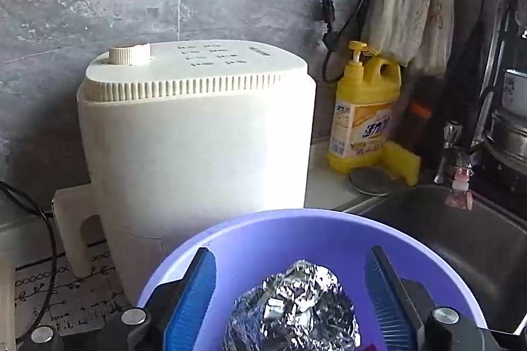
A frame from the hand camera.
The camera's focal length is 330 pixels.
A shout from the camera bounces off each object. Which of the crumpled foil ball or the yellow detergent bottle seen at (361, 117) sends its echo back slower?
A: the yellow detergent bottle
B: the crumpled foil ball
A
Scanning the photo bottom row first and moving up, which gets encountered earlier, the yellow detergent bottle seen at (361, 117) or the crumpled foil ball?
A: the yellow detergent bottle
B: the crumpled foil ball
B
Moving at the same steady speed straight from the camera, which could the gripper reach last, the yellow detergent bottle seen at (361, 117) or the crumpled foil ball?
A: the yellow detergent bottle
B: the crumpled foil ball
A
